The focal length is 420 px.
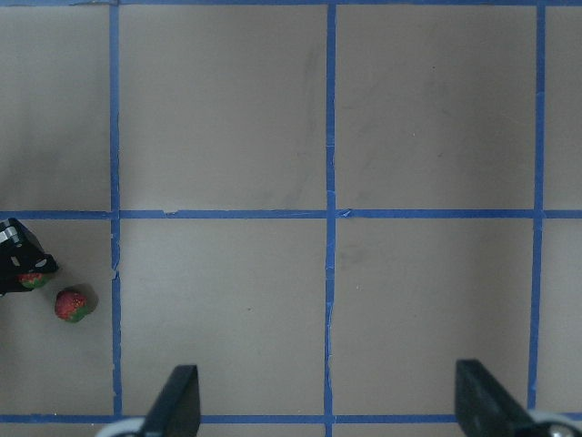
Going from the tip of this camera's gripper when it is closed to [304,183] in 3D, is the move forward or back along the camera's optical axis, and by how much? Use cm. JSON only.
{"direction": "forward", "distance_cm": 31.4}

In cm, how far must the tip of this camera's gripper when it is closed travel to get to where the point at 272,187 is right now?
33.0

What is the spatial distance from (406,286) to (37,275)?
40.4 cm

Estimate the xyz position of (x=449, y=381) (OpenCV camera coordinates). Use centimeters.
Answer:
(18.2, 18.6, 48.7)

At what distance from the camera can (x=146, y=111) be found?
0.469 metres

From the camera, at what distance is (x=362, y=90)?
1.541 feet

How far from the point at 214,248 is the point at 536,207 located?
1.205 ft

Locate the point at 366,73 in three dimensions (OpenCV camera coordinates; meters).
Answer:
(0.083, -0.163, 0.469)

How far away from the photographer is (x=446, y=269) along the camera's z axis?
48.1cm

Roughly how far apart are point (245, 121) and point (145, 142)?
11.3 centimetres

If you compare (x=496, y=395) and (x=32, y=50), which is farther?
(x=32, y=50)

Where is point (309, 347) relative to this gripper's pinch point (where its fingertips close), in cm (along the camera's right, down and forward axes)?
(0.8, 8.8, 32.4)

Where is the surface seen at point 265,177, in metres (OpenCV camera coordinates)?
(-0.029, -0.047, 0.474)

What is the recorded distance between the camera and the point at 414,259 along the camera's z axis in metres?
0.480

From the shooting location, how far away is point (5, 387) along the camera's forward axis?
484 mm

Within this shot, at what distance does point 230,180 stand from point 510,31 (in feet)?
1.157

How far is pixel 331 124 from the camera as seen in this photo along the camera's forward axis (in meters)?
0.471

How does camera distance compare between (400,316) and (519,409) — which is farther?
(400,316)

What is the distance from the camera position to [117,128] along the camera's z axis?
47.0 centimetres

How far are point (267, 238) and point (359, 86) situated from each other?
7.79 inches

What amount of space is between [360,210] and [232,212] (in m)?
0.145

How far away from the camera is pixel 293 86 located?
469 mm

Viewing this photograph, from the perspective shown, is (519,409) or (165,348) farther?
(165,348)

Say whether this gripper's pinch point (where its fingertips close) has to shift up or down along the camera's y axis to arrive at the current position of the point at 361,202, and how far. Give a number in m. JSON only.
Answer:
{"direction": "up", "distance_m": 0.077}

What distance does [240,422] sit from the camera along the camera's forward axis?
48.8 cm
